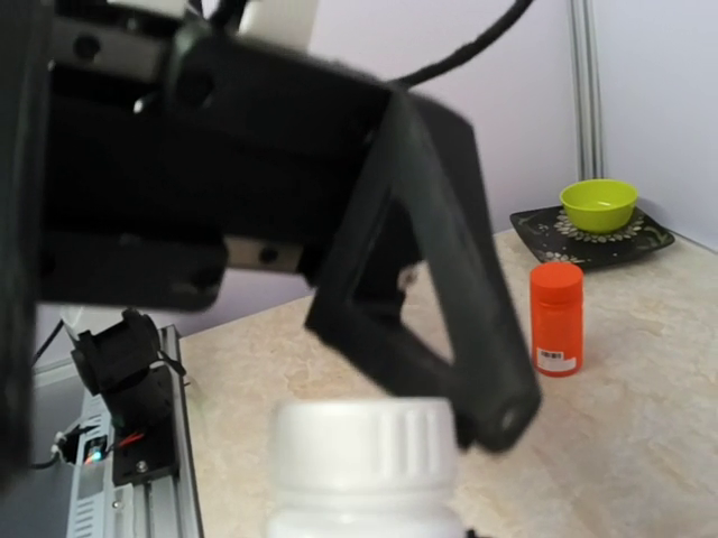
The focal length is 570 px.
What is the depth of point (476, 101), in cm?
84.8
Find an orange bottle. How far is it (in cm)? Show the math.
Position in the image: (557, 280)
Edge pixels: (532, 319), (582, 319)
Span in pixels = 582 - 532 = 50 px
True span ≈ 4.9 cm
Depth = focal length · true span / span in pixels = 570 · 4.9 / 50 = 55.9 cm
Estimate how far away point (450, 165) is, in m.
0.12
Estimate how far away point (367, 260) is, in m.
0.13
